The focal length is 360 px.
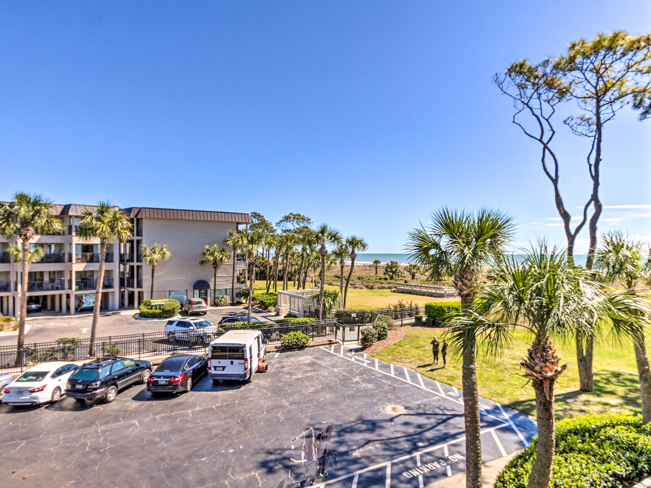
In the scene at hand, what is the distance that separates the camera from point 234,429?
10952mm

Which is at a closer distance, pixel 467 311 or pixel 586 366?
pixel 467 311

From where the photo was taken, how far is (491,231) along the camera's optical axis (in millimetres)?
7209

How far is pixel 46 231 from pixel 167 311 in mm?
12355

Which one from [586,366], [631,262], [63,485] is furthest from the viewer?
[586,366]

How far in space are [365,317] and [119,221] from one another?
59.2 feet

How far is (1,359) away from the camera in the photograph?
1706cm

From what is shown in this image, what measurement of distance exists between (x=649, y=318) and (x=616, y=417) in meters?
3.50

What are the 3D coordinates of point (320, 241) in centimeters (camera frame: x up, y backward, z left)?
(16, -3262, 35)

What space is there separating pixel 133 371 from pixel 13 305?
86.2 feet

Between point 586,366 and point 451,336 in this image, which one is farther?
point 586,366

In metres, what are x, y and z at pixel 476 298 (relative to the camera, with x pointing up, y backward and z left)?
(-0.97, -6.26, -2.66)

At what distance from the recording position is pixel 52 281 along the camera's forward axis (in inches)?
1360

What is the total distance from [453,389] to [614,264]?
25.0 feet

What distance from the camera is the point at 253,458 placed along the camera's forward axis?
9.31 meters

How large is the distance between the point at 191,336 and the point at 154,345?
1.98m

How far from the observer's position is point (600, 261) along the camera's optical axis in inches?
406

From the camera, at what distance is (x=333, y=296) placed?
33.7 meters

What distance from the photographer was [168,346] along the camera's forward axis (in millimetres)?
20315

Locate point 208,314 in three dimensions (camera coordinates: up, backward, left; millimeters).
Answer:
(-6789, -34559, 11082)

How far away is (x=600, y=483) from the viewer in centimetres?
584

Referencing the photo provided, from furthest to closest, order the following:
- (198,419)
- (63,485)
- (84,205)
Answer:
1. (84,205)
2. (198,419)
3. (63,485)
